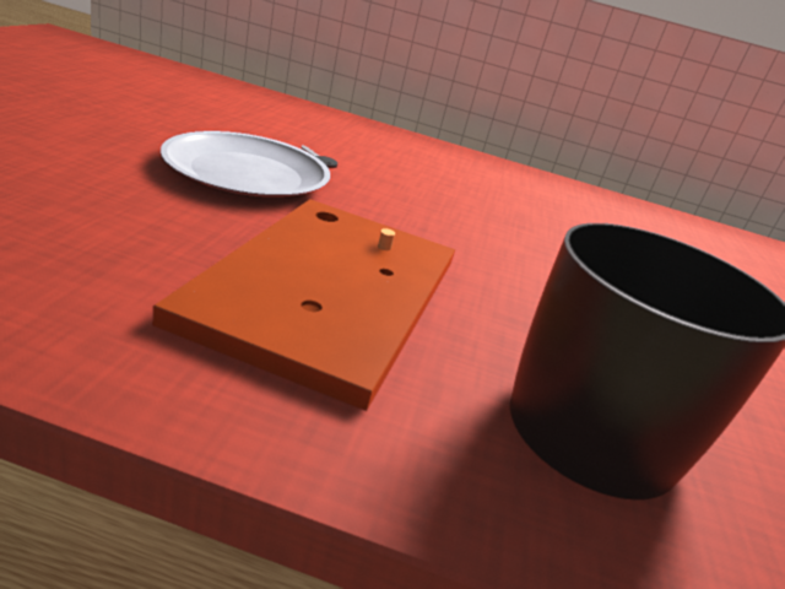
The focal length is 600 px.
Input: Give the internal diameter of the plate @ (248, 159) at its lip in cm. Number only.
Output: 12.2
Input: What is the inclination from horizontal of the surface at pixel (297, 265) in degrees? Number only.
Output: 0
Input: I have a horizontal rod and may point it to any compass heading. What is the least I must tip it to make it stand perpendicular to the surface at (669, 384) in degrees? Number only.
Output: 1
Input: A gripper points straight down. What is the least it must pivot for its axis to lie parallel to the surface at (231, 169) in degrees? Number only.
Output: 90
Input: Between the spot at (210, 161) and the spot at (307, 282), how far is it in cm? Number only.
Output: 20.3
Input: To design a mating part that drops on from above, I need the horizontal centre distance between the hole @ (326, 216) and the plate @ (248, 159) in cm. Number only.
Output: 10.3
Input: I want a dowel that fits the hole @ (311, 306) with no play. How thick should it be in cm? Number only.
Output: 1.2
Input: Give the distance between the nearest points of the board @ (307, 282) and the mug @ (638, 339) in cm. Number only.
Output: 6.0
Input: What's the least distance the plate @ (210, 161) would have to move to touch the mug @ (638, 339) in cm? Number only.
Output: 21.7
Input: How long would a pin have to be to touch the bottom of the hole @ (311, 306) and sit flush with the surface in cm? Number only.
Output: 0.3
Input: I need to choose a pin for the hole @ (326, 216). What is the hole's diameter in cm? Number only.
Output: 1.6
